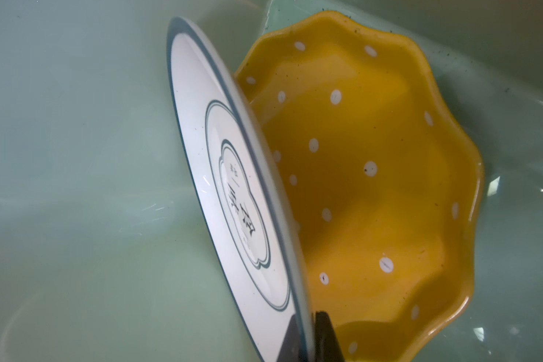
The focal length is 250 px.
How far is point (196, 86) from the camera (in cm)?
13.0
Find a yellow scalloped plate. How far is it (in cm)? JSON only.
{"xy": [377, 157], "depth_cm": 13.5}
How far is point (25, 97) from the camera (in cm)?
12.9
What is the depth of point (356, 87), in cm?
13.4
